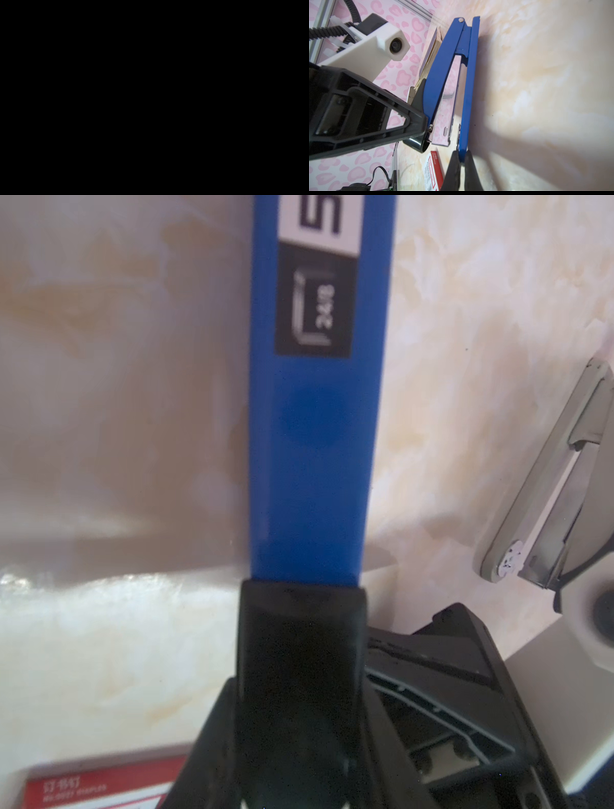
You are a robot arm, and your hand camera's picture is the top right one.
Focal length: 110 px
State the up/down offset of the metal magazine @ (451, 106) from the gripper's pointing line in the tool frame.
30 millimeters up.

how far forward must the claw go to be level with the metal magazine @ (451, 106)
Around 29 millimeters.

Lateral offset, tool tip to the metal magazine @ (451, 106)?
7 millimeters to the left.

